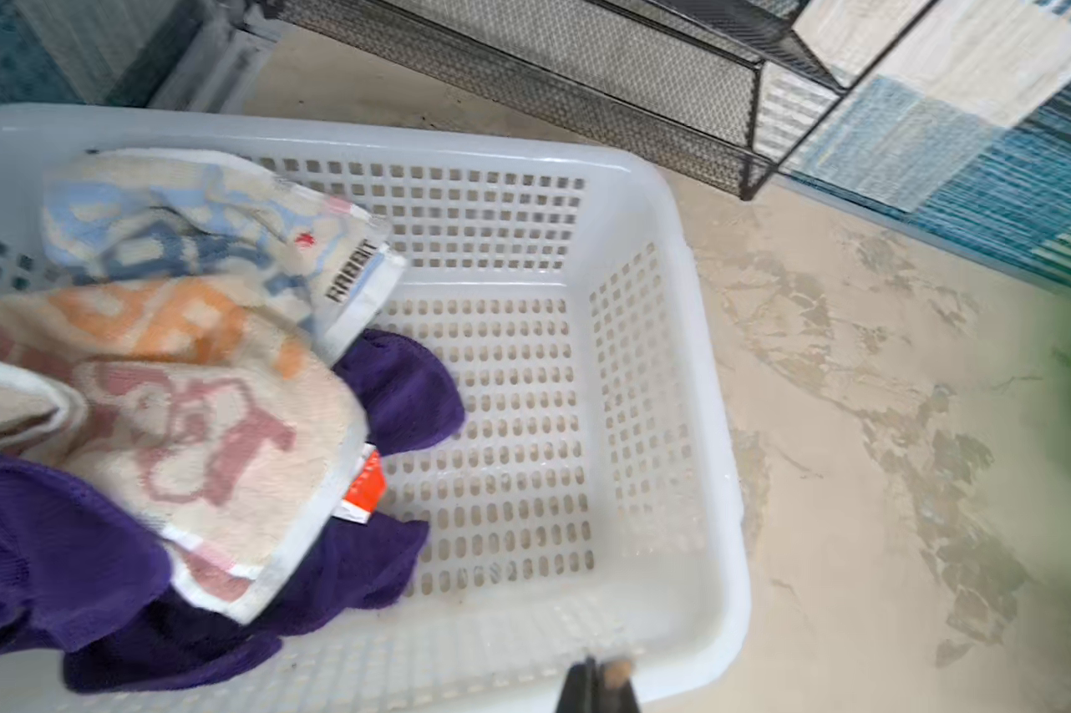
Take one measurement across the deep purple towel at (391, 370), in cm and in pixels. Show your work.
Physical size ≈ 7.9 cm
Edges: (368, 329), (432, 444)
Size in pixels = √((432 − 368)² + (444 − 329)²) = 132 px
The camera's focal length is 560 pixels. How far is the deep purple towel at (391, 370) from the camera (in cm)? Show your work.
Depth = focal length × physical size ÷ size in pixels = 560 × 7.9 ÷ 132 = 33.5 cm
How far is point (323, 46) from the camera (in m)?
0.433
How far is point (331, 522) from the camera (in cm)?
28.7
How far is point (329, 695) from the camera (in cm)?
23.5
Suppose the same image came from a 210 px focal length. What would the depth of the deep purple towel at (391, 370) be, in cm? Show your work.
Depth = focal length × physical size ÷ size in pixels = 210 × 7.9 ÷ 132 = 12.6 cm
